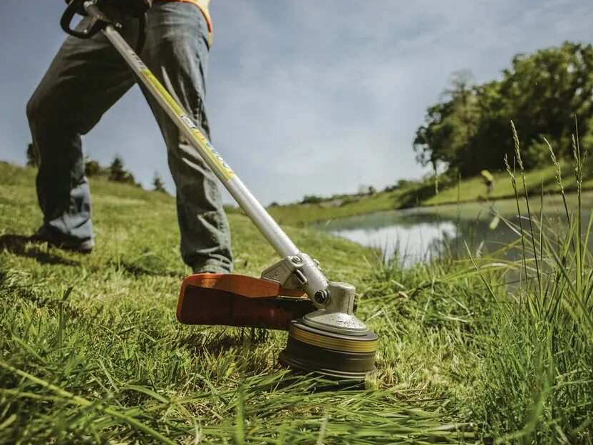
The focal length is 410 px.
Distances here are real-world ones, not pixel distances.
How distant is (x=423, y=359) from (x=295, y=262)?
0.71 metres

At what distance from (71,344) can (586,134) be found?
115 feet

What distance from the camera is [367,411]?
44.5 inches

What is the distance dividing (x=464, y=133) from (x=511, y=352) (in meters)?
2.53

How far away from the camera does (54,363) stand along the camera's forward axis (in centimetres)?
98

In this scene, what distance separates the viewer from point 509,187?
17.6 metres

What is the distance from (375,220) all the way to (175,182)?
14.9 meters

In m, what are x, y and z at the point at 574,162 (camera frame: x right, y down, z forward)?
(0.87, -0.19, 1.24)

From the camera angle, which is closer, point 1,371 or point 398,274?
point 1,371

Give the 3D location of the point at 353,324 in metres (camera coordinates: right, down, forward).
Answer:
(0.19, 0.33, 1.34)

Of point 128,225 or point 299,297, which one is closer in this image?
point 299,297

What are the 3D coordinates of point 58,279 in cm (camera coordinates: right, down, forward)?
(-126, 31, 228)

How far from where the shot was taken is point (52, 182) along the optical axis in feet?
10.1

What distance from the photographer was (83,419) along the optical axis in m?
0.85

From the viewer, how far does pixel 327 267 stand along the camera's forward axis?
3.89 metres

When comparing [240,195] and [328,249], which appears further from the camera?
[328,249]

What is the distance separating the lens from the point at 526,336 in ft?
3.88

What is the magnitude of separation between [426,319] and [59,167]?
2.70 m

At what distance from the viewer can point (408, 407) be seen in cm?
129

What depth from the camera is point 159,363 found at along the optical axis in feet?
4.04

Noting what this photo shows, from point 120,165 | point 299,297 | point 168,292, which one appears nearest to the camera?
point 299,297

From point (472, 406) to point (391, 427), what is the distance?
0.25m

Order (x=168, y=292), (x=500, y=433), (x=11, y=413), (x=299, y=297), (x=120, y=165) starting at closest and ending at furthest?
(x=11, y=413), (x=500, y=433), (x=299, y=297), (x=168, y=292), (x=120, y=165)
